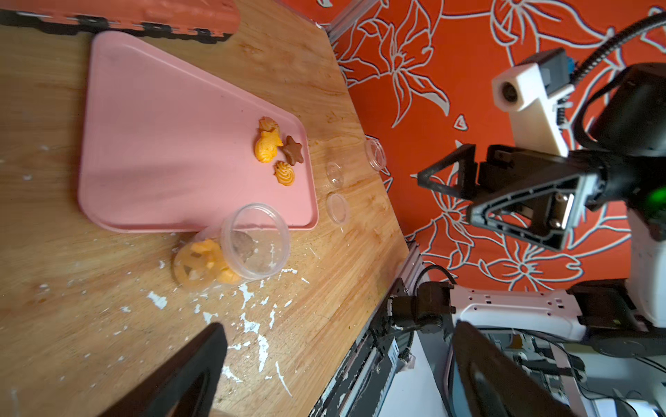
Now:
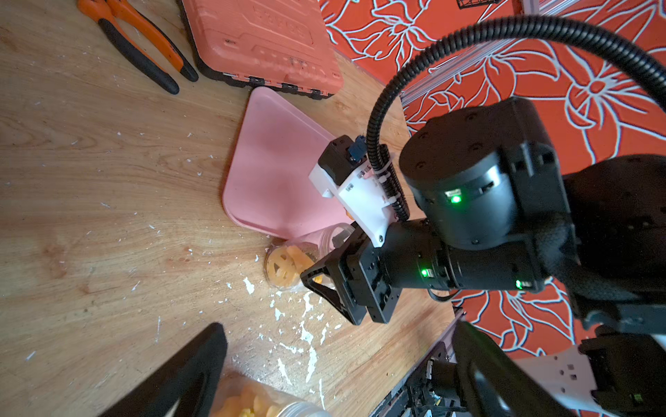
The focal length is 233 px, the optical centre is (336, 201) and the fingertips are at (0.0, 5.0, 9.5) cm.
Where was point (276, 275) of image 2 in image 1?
[189, 278]
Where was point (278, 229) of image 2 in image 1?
[183, 222]
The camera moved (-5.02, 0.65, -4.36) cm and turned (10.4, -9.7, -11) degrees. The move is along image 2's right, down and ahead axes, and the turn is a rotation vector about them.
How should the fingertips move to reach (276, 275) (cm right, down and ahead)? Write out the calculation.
Match in image 1: (189, 278)
Lens distortion: small
Without the rotation = (189, 278) rotated by (-10.4, 9.7, 11) degrees = (217, 292)
Shift in x = 217 - 276 = -59 px
Pixels from centre = 217 - 336 = -119 px
Depth = (focal length * move right - pixels from centre * move ahead) / shift = (233 * (-5.02) - (-119) * (-4.36)) / (-59) = (-1169.66 - 518.84) / (-59) = -1688.5 / (-59) = 28.6 cm
Right of the camera ≈ -7.4 cm
Down from the camera ≈ 8.4 cm
Offset = (right, down, depth) - fingertips = (-7.4, 8.4, 28.6) - (0.0, 5.0, 9.5) = (-7.4, 3.4, 19.1) cm
Would closing now pinch that exact spot? no
